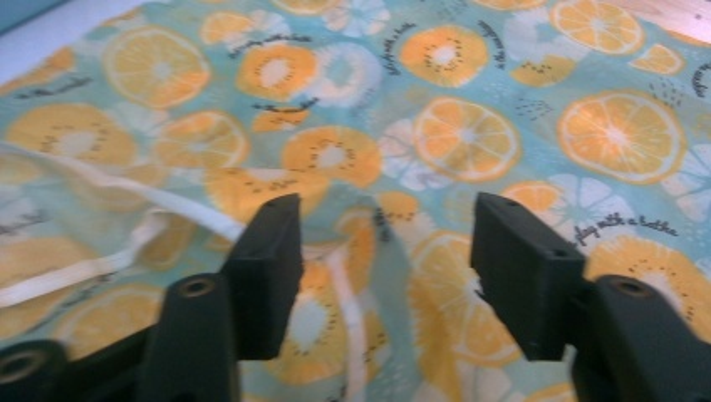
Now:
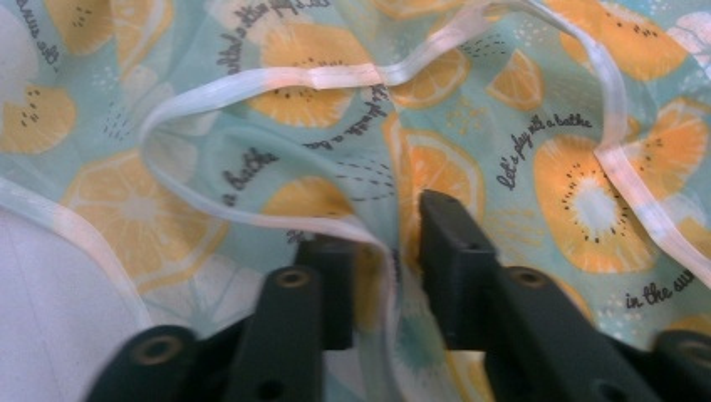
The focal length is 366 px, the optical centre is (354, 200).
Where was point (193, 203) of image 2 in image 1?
out of view
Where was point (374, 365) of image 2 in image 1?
out of view
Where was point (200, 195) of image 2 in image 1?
out of view
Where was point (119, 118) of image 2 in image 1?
out of view
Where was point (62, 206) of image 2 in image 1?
out of view
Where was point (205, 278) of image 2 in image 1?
out of view
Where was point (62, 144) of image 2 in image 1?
out of view
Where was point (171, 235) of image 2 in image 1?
out of view
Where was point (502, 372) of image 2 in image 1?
on the gripper
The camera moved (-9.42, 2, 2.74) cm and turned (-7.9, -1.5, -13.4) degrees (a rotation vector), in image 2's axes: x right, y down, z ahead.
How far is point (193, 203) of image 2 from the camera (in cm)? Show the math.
Same point in image 1: out of view, so can't triangulate
Depth ≈ 9.3 cm
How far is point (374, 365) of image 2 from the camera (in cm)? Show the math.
Same point in image 1: out of view, so can't triangulate
Depth ≈ 8.4 cm
